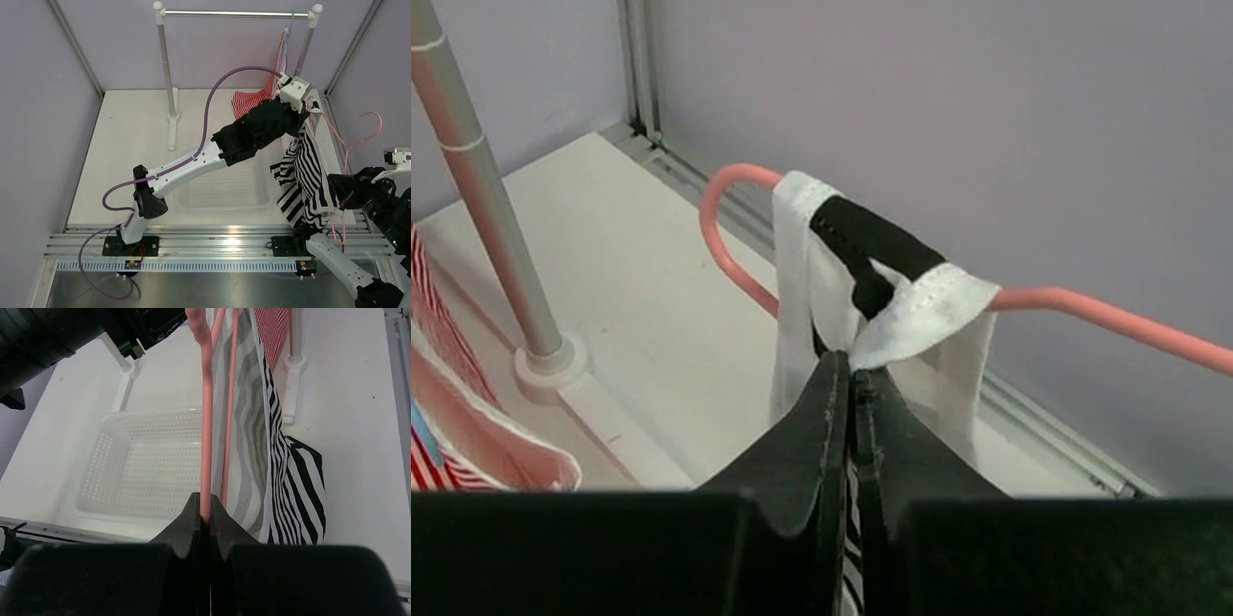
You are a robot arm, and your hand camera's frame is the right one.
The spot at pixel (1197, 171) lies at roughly 43.4 centimeters from the camera.
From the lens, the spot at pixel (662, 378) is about 60.0 centimeters away.
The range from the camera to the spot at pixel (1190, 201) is 44.9 centimeters.
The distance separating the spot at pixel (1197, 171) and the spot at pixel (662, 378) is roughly 43.3 centimeters.
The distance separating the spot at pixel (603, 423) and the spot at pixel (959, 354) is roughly 44.9 centimeters.
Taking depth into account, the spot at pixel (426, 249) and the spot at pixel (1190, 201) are 62.3 centimeters apart.
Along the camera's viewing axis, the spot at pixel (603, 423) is 55.0 centimeters out.
